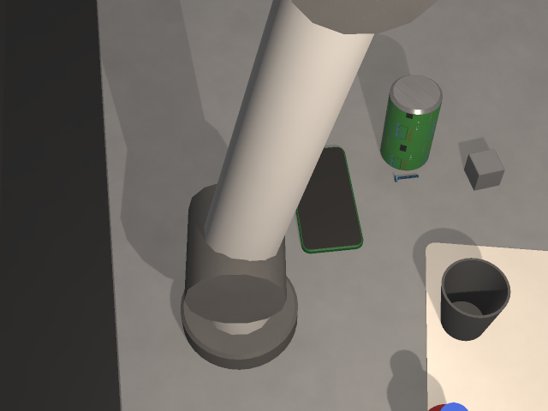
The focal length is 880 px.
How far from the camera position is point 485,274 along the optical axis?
1005 mm

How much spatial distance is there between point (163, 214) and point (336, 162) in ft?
0.79

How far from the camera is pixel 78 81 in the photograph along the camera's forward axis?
212.1cm

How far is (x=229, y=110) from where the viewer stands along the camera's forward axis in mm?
1229

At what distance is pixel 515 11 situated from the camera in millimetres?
1346

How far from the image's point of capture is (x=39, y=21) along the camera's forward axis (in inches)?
88.18

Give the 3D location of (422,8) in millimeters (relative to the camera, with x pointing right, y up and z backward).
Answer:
(97, 129, -573)

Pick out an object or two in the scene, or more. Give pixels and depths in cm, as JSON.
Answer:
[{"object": "cube", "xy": [484, 169], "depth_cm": 112.5}, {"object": "cup", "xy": [472, 296], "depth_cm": 104.0}, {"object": "phone", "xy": [329, 207], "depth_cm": 112.5}, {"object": "can", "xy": [410, 122], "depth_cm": 108.4}]

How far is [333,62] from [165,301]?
19.84 inches

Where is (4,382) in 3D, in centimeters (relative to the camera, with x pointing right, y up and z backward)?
(-51.5, -33.8, -167.5)

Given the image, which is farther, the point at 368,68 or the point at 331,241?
the point at 368,68

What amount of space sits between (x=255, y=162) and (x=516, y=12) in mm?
762

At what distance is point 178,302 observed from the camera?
1.05 meters

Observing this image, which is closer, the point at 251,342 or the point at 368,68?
the point at 251,342

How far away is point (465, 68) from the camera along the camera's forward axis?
1.28 metres

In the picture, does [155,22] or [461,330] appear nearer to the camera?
[461,330]

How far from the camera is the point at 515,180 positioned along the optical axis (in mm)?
1161

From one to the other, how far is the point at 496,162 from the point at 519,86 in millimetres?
182
